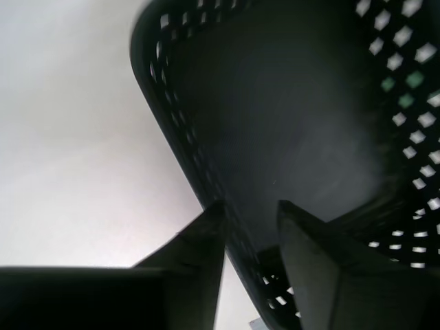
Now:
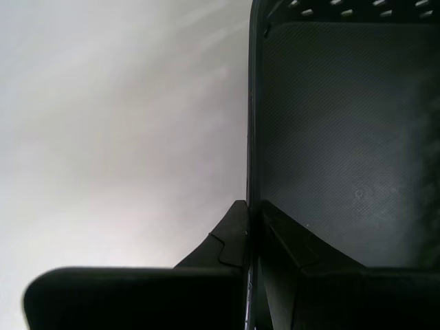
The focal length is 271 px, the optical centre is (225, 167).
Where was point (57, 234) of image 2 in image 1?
[77, 200]
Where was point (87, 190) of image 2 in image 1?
[106, 162]
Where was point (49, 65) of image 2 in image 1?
[78, 53]
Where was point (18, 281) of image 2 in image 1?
[41, 241]
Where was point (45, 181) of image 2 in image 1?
[69, 153]
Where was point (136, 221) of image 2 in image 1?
[147, 189]
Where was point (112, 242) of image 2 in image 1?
[126, 207]
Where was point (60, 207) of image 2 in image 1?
[81, 176]
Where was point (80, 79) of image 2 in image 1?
[105, 66]
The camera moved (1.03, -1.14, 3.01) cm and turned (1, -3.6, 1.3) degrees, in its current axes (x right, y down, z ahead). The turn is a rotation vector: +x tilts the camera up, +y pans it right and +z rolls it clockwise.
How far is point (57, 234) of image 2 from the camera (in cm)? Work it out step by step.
Match in image 1: (77, 200)
Lens distortion: small
With the camera's turn undone = (77, 200) rotated by (-1, 3.6, -1.3) degrees = (99, 207)
Shift in x = 99 - 57 = 42 px
Pixels from centre = 99 - 225 = -126 px
Depth = (focal length × move right - pixels from centre × move ahead) / shift = (271 × 1.03 - (-126) × 3.01) / 42 = (279.13 - (-379.26)) / 42 = 658.39 / 42 = 15.7 cm
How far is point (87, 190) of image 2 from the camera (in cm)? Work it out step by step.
Match in image 1: (106, 162)
Lens distortion: small
With the camera's turn undone = (106, 162) rotated by (-1, 3.6, -1.3) degrees = (126, 169)
Shift in x = 126 - 87 = 39 px
Pixels from centre = 126 - 225 = -99 px
Depth = (focal length × move right - pixels from centre × move ahead) / shift = (271 × 1.03 - (-99) × 3.01) / 39 = (279.13 - (-297.99)) / 39 = 577.12 / 39 = 14.8 cm
